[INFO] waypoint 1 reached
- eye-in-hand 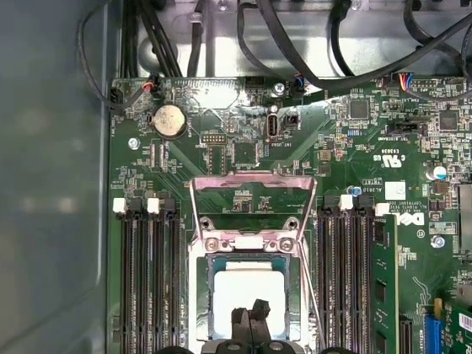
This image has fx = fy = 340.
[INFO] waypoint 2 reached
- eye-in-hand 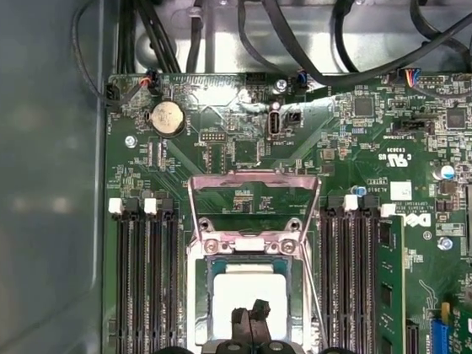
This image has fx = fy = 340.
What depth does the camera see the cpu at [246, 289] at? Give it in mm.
199 mm.
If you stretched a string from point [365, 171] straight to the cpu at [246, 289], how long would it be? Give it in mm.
105 mm.
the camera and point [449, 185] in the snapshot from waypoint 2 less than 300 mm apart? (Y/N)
Y.
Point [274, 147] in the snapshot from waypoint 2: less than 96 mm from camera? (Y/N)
N.
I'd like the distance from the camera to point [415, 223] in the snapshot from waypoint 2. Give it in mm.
211 mm.
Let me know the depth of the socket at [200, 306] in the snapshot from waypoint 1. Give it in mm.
212 mm.
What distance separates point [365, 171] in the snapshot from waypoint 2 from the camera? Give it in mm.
213 mm.
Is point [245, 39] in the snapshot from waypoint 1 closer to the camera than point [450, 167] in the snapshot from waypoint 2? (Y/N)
N.
